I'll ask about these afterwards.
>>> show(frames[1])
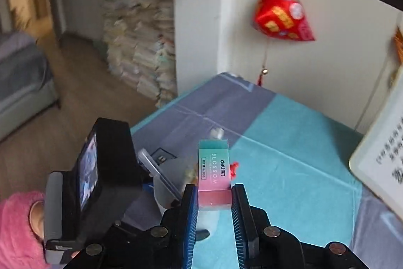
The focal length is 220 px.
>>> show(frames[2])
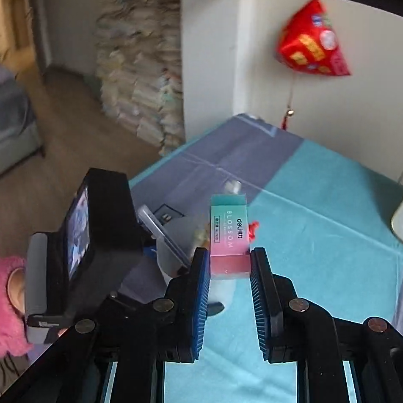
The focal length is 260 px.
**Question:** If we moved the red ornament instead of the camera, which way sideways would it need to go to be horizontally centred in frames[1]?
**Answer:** left

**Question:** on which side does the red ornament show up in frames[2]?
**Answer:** right

